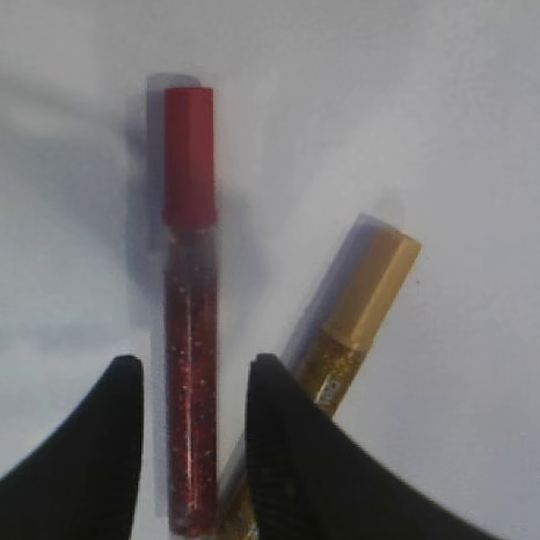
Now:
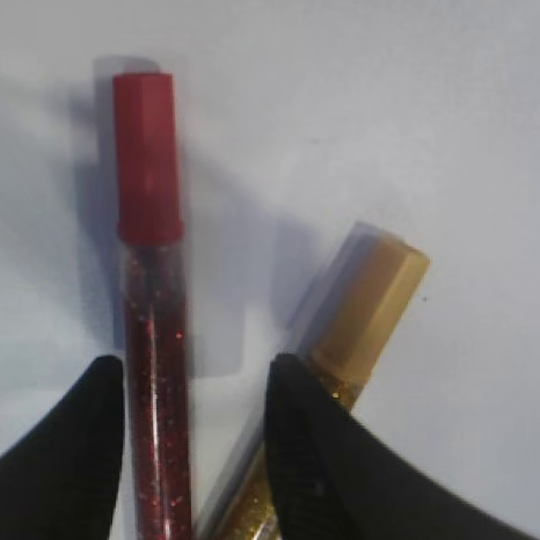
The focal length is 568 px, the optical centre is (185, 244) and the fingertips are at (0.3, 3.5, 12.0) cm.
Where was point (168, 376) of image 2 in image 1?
[202, 341]
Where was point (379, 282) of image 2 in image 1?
[378, 265]
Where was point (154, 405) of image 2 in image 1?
[189, 366]
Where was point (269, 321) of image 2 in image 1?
[287, 294]
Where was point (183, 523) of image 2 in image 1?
[209, 475]
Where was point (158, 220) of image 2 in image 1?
[197, 207]
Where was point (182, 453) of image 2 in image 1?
[212, 409]
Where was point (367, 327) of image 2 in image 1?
[369, 303]
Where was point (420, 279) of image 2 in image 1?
[413, 260]
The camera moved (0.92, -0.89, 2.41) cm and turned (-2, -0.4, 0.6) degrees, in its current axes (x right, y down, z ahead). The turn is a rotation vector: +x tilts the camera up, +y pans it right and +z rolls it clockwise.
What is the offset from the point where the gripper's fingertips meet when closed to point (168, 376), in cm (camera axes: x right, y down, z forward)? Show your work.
Match in image 1: (202, 341)
Lens distortion: small
With the camera's turn undone = (202, 341) rotated by (2, 0.4, -0.6) degrees = (207, 321)
Shift in y = 321 - 376 = -55 px
Pixels from centre = 321 - 244 = 77 px
Depth = (focal length * move down - pixels from centre * move ahead) / shift = (568 * (-0.89) - 77 * 2.41) / (-55) = (-505.52 - 185.57) / (-55) = -691.09 / (-55) = 12.6 cm
Right of the camera = (x - centre x) * depth / focal length = (168 - 185) * 12.6 / 568 = -0.4 cm
Down from the camera = (y - centre y) * depth / focal length = (376 - 244) * 12.6 / 568 = 2.9 cm
Offset = (right, down, depth) - fingertips = (-0.4, 2.9, 12.6) - (0.3, 3.5, 12.0) = (-0.7, -0.6, 0.6) cm
Between the fingers? maybe
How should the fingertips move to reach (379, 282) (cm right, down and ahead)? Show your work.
Match in image 1: (378, 265)
Lens distortion: small
With the camera's turn undone = (378, 265) rotated by (2, 0.4, -0.6) degrees = (382, 243)
Shift in y = 243 - 282 = -39 px
Pixels from centre = 243 - 244 = -1 px
Depth = (focal length * move down - pixels from centre * move ahead) / shift = (568 * (-0.89) - (-1) * 2.41) / (-39) = (-505.52 - (-2.41)) / (-39) = -503.11 / (-39) = 12.9 cm
Right of the camera = (x - centre x) * depth / focal length = (379 - 185) * 12.9 / 568 = 4.4 cm
Down from the camera = (y - centre y) * depth / focal length = (282 - 244) * 12.9 / 568 = 0.9 cm
Offset = (right, down, depth) - fingertips = (4.4, 0.9, 12.9) - (0.3, 3.5, 12.0) = (4.1, -2.6, 0.9) cm
Between the fingers? no
